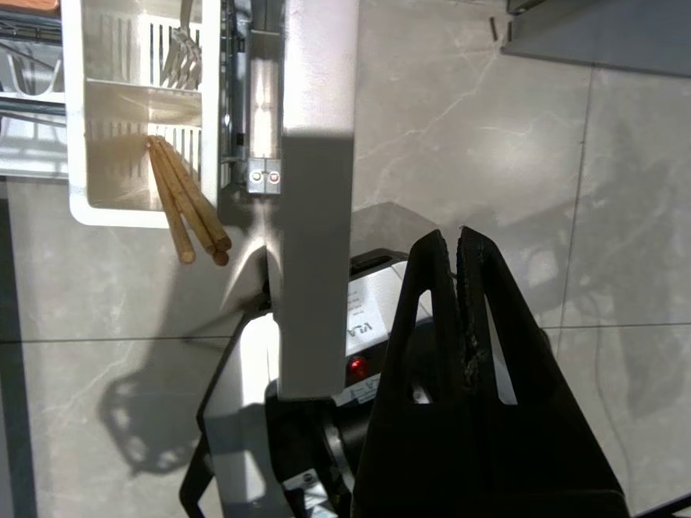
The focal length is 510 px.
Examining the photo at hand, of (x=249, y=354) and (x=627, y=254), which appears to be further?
(x=627, y=254)

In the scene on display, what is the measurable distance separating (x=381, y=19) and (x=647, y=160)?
0.597 meters

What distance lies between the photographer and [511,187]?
3.087 feet

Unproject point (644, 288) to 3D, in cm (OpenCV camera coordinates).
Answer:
(63.4, 6.2, 102.0)

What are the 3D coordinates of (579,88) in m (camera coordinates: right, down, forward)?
(0.443, -0.324, 0.934)

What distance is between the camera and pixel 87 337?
2.849 ft

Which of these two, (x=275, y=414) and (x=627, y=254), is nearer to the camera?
(x=275, y=414)

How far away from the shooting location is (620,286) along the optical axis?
1.012m

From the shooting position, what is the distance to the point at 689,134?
3.223 feet

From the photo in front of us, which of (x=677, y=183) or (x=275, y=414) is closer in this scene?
(x=275, y=414)

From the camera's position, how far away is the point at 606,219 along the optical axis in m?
0.987

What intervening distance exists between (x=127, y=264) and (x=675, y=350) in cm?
110.9

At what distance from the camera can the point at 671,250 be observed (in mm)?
1013

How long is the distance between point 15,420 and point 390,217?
2.328 ft

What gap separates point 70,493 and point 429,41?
3.234 ft

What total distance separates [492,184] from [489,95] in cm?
15.9

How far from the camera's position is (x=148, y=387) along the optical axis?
2.970 feet

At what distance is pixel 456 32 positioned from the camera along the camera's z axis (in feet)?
2.854

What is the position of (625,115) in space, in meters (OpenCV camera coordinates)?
(0.552, -0.285, 0.960)

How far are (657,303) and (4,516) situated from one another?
120.8 centimetres

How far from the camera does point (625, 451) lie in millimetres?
1083
